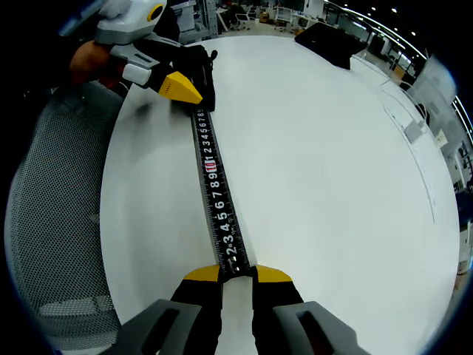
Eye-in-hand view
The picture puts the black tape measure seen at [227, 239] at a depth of 0.11 m.
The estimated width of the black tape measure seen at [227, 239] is 0.02 m.
